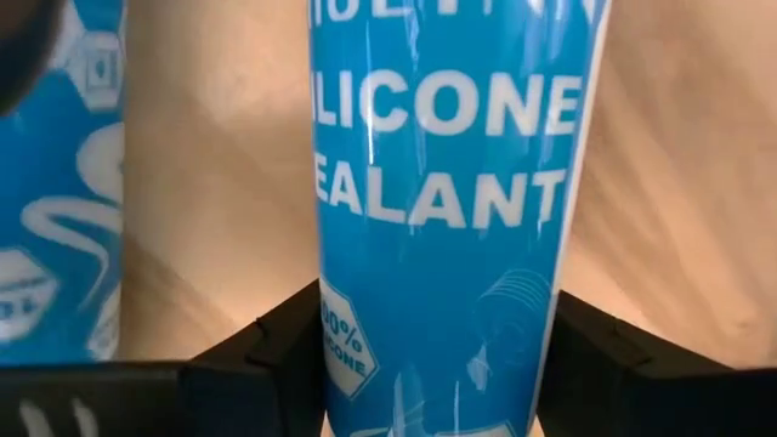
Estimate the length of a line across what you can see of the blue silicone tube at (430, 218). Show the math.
True size ≈ 4.3 cm
Edges: (318, 218), (570, 218)
Size in pixels = 570 - 318 = 252 px
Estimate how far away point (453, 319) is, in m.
0.061
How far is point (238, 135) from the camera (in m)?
0.110
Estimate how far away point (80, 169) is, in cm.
8.5
